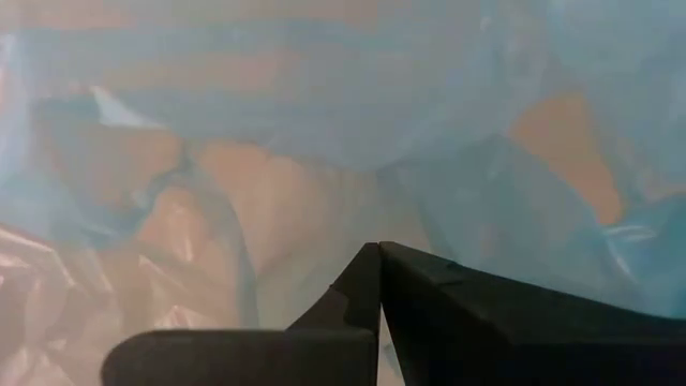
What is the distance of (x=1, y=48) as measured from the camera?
18.9 cm

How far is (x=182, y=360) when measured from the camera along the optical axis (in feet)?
0.125

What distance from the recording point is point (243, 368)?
0.125 feet
